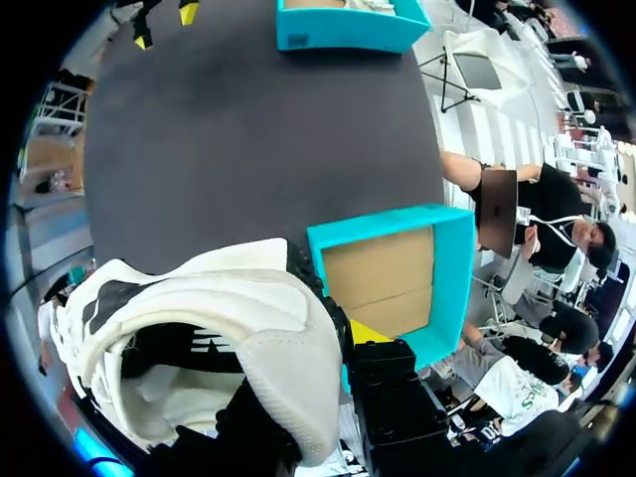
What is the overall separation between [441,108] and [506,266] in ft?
5.791

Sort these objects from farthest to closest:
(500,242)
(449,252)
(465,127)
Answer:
(465,127), (500,242), (449,252)

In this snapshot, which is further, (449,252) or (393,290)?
(393,290)

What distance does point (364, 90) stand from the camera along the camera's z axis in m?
0.355

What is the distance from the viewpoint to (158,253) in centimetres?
35.8

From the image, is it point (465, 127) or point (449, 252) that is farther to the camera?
point (465, 127)

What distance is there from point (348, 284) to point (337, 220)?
0.481 feet

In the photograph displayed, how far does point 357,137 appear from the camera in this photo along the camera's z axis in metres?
0.382

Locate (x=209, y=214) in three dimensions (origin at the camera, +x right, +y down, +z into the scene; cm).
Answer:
(-24.8, -6.1, 36.6)

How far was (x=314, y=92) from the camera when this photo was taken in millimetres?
340

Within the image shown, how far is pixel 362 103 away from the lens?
36.3 centimetres

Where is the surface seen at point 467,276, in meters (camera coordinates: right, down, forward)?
(0.282, 0.067, 0.369)

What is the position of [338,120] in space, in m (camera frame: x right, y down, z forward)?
(0.012, -0.247, 0.366)

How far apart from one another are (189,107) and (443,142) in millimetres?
1506

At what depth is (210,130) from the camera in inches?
12.59

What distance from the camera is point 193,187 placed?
0.344m

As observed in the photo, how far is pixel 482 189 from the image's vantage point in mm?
656

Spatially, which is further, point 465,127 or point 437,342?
point 465,127

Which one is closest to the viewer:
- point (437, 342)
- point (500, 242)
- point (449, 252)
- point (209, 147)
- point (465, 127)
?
point (209, 147)

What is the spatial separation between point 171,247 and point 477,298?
236.1cm

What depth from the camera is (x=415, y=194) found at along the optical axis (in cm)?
43.8

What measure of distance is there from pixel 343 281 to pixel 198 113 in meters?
0.487

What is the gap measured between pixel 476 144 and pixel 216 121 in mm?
1795
